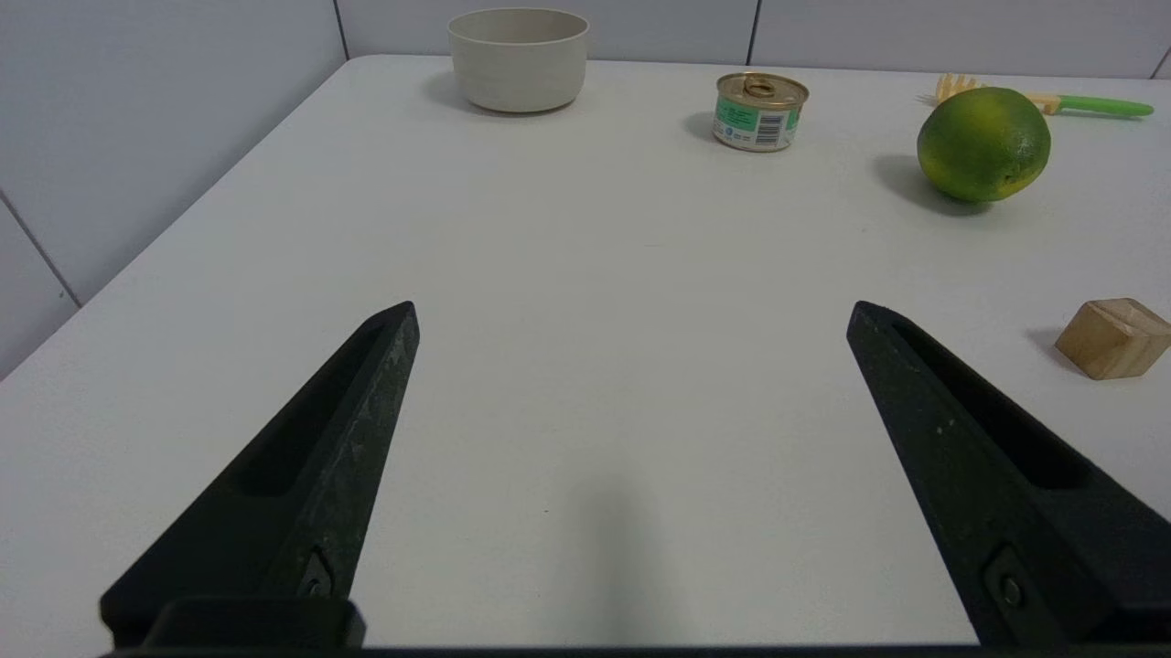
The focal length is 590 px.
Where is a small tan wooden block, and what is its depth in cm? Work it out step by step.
Pixel: (1116, 336)
Endpoints: (1089, 376), (1141, 304)
Apparent size = √((1141 - 1089)² + (376 - 304)²) = 89 px
True size ≈ 3.7 cm
Distance = focal length × true size / apparent size = 590 × 3.7 / 89 = 24.5 cm
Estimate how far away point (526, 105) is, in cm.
46.5
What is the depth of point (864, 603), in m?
0.18
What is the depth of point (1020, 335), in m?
0.28
